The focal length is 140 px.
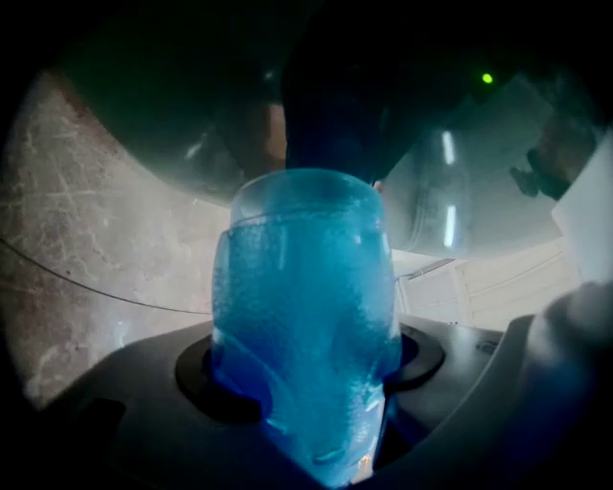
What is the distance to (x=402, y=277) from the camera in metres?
2.580

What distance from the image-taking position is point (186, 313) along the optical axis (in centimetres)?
17.0

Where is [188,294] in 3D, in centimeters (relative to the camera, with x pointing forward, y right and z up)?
(18.1, -19.6, -7.8)

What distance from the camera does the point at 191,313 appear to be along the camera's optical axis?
7.19 inches

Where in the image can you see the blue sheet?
[305, 286]

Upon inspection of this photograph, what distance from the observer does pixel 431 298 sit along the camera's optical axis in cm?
222.0

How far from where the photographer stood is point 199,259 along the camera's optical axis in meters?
0.219

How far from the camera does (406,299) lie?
2.829m

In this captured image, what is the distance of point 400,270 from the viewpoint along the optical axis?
2074 mm

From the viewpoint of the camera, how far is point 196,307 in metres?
0.201
